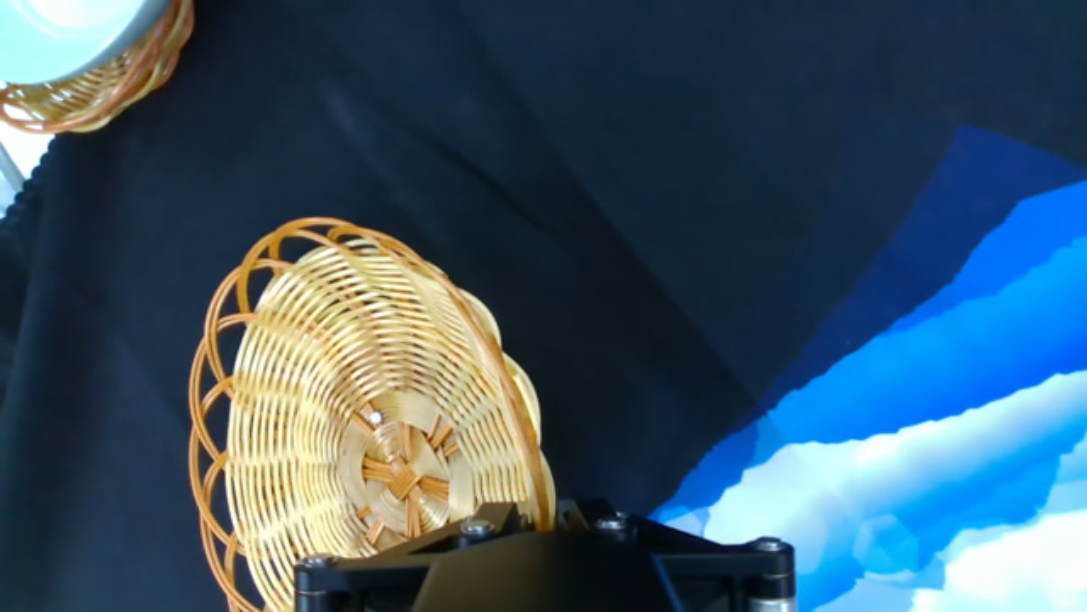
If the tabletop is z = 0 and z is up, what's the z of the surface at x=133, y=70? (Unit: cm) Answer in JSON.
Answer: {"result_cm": 4.2}
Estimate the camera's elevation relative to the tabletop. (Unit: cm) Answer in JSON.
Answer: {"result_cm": 32.7}
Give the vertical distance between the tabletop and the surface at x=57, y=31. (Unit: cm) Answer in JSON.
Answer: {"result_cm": 6.0}
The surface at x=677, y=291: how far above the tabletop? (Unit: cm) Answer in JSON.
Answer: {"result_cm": 0.0}
